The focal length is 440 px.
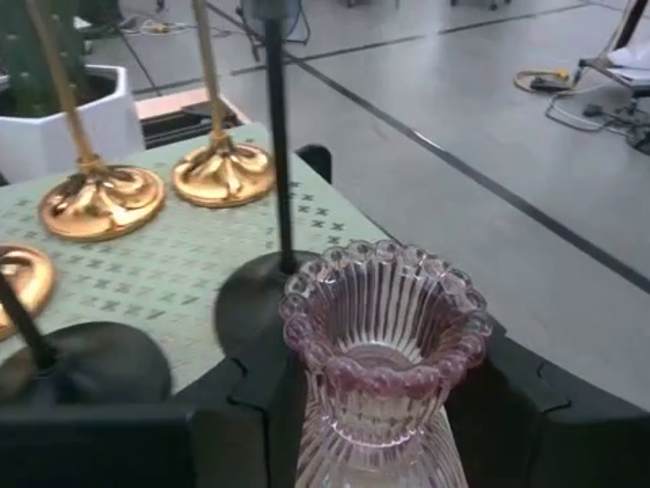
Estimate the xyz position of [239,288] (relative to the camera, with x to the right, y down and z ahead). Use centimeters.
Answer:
(-3.7, 1.9, 19.1)

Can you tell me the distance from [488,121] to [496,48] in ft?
4.13

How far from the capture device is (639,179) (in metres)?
2.01

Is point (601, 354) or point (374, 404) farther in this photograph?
point (601, 354)

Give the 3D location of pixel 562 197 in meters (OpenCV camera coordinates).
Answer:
(1.038, -0.203, 1.897)

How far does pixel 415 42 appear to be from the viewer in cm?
338.4

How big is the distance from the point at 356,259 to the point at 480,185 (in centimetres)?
199.6

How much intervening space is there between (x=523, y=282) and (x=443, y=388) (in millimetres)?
1591

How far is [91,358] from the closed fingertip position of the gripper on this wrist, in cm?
10.8

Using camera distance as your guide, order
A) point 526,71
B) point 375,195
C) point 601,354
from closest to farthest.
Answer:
point 601,354
point 375,195
point 526,71

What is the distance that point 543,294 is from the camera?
1.47 m

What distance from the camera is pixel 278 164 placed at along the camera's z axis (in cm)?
14.8

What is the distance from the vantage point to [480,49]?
3295 mm

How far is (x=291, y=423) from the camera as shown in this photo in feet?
0.26

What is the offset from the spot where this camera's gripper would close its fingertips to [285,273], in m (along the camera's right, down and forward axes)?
(-0.029, -0.008, 0.070)

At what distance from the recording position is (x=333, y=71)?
2920 millimetres

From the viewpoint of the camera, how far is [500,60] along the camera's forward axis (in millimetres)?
3129

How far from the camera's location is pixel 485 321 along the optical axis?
0.268 ft

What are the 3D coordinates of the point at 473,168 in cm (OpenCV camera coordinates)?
(69.6, -35.2, 205.5)

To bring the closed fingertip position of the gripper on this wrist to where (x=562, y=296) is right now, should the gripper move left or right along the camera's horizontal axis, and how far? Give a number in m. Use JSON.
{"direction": "right", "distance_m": 0.793}

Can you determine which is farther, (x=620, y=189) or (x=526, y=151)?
(x=526, y=151)

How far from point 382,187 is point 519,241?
0.61 metres

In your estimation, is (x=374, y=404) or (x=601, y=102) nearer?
(x=374, y=404)

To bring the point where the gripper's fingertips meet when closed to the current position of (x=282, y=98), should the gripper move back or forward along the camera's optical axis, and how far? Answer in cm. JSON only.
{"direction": "forward", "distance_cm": 2.4}

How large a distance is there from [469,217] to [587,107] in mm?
1366

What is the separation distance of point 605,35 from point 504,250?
3025 mm

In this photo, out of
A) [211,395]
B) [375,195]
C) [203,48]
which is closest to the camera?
[211,395]
